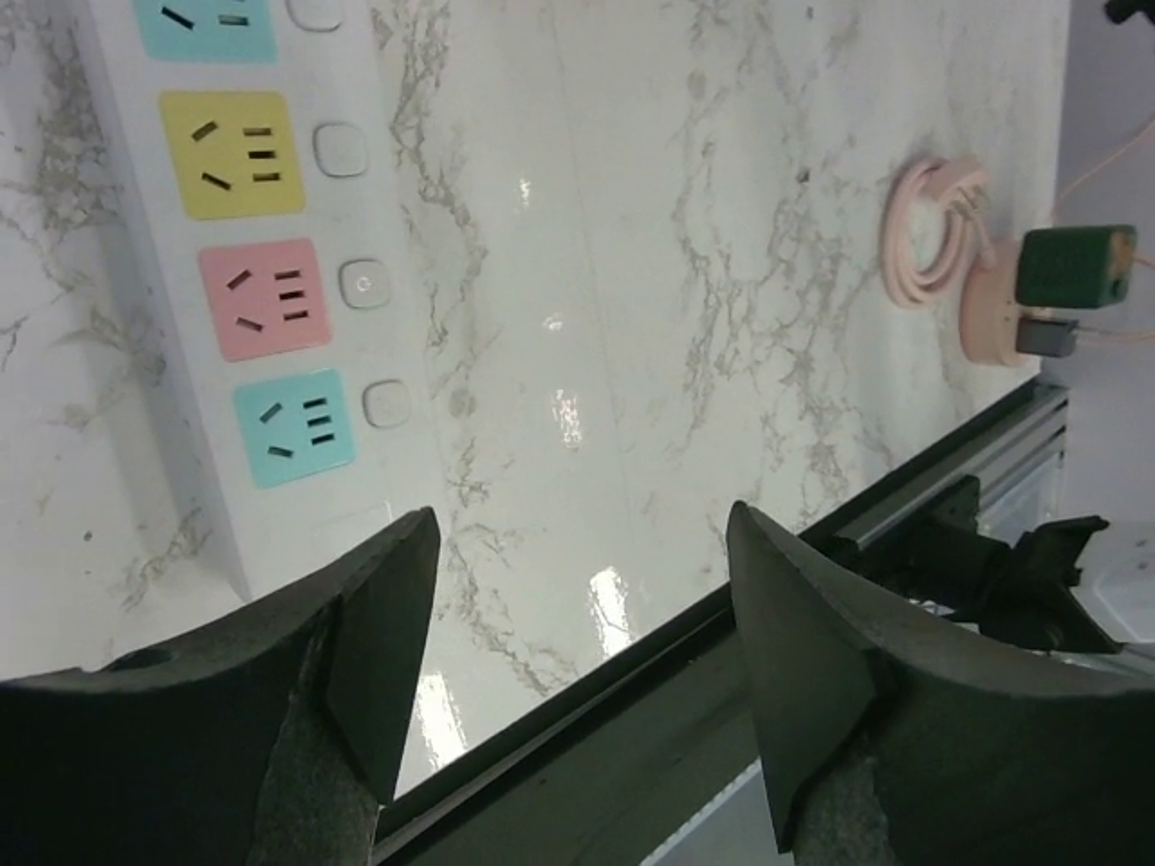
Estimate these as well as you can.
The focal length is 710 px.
* **grip width for the socket @ (295,415):** 1.3 inches
* **the dark green cube @ (1072,269) vs the socket @ (295,415) closest:** The socket
* **the white power strip @ (239,107) range from camera:** 8.0 inches
